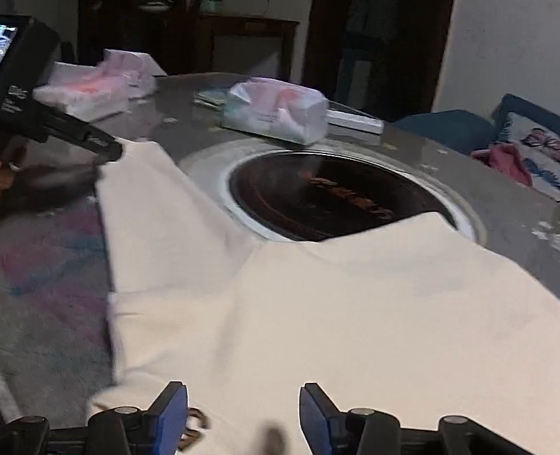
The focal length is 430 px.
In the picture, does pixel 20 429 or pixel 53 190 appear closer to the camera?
pixel 20 429

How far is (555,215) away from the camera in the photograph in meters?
0.50

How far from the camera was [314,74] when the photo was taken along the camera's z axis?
248.3cm

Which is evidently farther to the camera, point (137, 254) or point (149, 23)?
point (149, 23)

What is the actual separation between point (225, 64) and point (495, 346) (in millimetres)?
2736

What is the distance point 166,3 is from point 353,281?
8.180 ft

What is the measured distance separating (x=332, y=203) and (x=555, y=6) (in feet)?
6.29

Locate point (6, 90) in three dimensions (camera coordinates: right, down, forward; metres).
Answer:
(-0.157, -0.088, 0.204)

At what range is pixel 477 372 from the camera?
0.22 m

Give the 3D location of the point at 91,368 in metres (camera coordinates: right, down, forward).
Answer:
(-0.095, 0.070, 0.191)

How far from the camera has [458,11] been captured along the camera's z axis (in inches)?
69.88

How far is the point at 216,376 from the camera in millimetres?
190

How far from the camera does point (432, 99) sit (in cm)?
203.6

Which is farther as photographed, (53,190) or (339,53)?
(339,53)

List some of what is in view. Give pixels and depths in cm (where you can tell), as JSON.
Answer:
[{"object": "cream sweatshirt", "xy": [357, 305], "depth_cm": 25.9}, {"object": "small dark logo", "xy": [194, 428]}]

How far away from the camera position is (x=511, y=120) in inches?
64.21

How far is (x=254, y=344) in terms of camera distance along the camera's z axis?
21.3cm

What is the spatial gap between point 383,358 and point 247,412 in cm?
8.7
